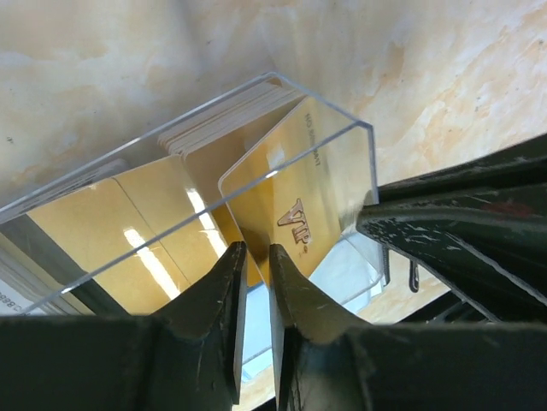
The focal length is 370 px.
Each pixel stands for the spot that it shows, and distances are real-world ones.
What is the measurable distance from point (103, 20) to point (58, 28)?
0.049 feet

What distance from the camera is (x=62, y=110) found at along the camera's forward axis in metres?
0.13

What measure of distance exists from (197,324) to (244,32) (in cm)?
12.0

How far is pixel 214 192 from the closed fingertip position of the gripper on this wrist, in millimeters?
34

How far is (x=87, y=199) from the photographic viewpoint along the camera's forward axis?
0.455 ft

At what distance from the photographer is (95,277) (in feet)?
0.53

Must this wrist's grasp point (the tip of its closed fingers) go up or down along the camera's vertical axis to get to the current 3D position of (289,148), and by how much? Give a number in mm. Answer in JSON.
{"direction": "up", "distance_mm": 39}

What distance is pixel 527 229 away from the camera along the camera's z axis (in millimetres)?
99

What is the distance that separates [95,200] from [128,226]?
0.02 metres

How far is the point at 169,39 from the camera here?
0.445 ft

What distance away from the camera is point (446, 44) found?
0.20 meters

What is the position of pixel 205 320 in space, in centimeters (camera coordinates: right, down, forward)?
(-1.4, 2.3, 7.4)

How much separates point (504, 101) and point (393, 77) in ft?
0.35

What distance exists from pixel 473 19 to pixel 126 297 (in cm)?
23.0

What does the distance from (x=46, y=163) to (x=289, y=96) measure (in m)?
0.10

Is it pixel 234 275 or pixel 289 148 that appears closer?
pixel 234 275

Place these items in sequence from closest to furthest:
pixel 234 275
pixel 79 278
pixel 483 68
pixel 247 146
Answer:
pixel 234 275 → pixel 247 146 → pixel 79 278 → pixel 483 68

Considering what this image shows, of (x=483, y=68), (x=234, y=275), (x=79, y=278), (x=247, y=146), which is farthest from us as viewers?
(x=483, y=68)

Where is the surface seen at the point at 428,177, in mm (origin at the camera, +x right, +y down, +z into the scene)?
(56, -10, 136)

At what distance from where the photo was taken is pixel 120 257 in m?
0.15

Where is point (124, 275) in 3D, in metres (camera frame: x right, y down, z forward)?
(-0.068, 0.032, 0.165)

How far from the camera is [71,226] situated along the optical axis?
14.3 centimetres

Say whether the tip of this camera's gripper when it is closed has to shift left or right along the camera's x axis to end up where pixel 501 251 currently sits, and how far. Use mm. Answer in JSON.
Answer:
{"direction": "right", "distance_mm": 78}

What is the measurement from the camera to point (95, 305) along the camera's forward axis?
17.4 centimetres

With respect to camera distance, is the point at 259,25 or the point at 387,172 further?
the point at 387,172

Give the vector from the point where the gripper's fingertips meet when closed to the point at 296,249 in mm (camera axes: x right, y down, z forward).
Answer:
(17, -1, 8)

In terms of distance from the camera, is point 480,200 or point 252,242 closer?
point 480,200
